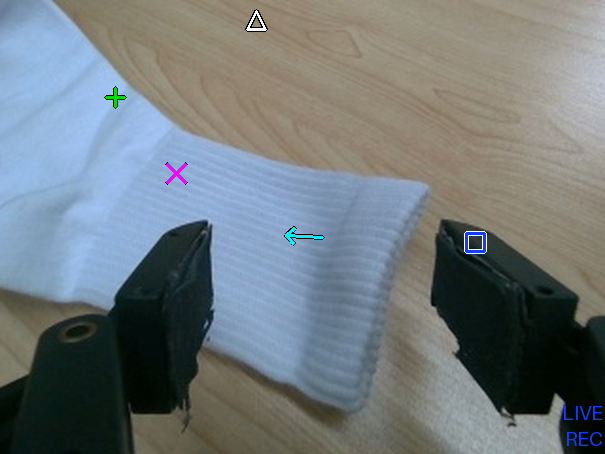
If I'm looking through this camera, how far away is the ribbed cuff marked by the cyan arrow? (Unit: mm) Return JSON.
{"value_mm": 139}

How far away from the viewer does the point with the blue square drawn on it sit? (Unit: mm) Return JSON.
{"value_mm": 87}

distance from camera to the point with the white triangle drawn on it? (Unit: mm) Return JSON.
{"value_mm": 206}

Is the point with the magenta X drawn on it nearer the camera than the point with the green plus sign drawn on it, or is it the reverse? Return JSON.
{"value": "point with the magenta X drawn on it"}

